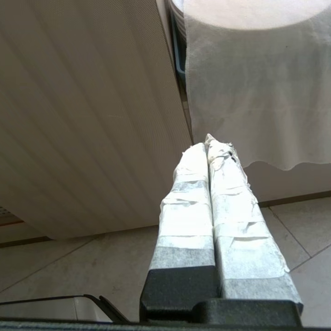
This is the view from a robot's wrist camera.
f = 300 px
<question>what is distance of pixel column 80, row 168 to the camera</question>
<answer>Roughly 0.514 m.</answer>
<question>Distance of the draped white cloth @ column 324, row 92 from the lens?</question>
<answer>Roughly 0.397 m.</answer>
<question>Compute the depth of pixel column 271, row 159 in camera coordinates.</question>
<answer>Roughly 0.513 m.</answer>
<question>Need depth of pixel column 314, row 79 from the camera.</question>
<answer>Roughly 0.380 m.</answer>
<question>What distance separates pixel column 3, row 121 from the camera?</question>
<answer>Roughly 0.412 m.</answer>
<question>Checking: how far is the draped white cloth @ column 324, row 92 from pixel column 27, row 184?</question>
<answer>Roughly 0.515 m.</answer>
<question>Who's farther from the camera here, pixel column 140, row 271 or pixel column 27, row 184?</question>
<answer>Pixel column 140, row 271.</answer>
